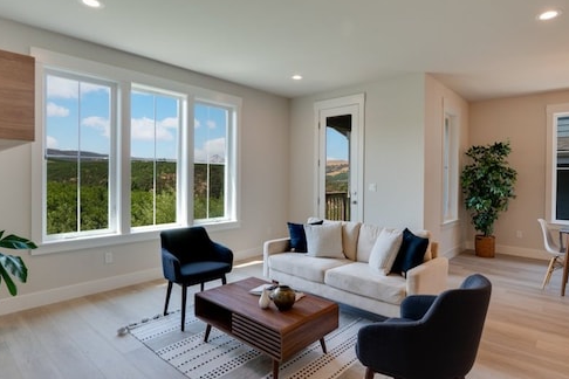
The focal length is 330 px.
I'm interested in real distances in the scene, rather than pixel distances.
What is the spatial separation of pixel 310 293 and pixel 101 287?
2340mm

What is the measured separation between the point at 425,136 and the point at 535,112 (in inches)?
99.4

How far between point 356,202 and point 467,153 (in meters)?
2.35

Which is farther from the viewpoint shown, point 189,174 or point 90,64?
point 189,174

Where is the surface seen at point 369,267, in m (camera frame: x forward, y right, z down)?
(3.25, 0.84, 0.76)

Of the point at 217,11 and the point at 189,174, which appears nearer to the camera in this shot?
the point at 217,11

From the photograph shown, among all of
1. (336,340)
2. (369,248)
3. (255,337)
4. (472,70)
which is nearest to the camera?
(255,337)

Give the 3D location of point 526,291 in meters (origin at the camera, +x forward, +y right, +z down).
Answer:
(3.76, 2.82, 1.19)

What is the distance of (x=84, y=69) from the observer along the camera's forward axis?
3.66 m

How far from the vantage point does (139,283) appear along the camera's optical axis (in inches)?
163

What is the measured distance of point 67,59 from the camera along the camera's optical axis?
3544 mm

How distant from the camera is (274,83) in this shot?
506cm

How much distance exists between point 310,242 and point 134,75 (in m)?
2.87

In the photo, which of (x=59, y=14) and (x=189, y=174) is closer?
(x=59, y=14)

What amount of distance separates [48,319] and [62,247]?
0.74 m

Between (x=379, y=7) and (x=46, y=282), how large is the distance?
4094 millimetres

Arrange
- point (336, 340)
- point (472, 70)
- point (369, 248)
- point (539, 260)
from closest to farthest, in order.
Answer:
point (336, 340), point (369, 248), point (472, 70), point (539, 260)

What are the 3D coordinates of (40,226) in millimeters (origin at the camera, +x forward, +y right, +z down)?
(3470, -2410, 360)

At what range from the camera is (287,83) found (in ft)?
16.5

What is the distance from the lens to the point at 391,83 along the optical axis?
4613 mm

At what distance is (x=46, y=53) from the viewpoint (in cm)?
341

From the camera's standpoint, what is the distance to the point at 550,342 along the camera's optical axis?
8.68ft

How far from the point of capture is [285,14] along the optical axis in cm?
287
